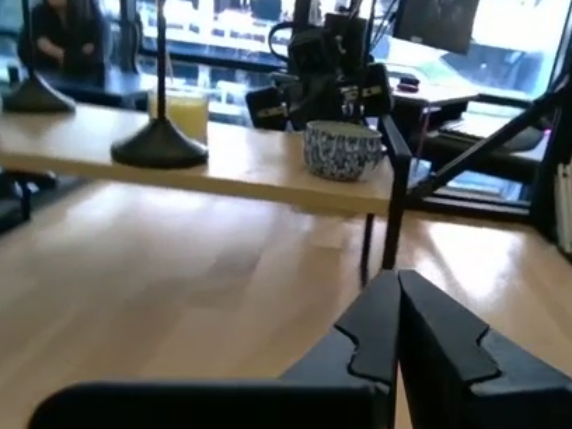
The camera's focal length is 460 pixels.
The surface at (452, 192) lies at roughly 790 mm from the camera.
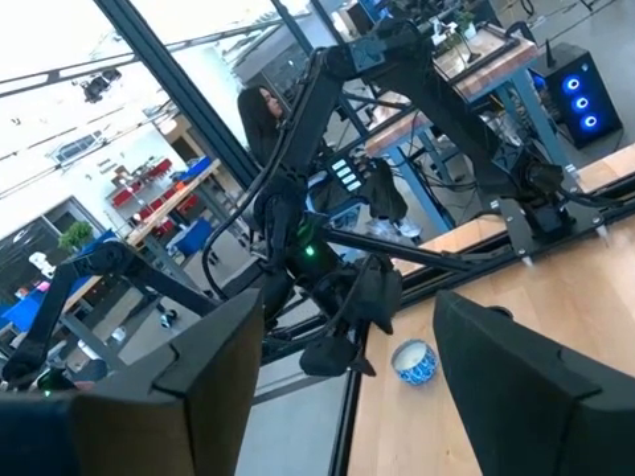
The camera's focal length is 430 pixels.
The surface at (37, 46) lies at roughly 3580 mm from the camera.
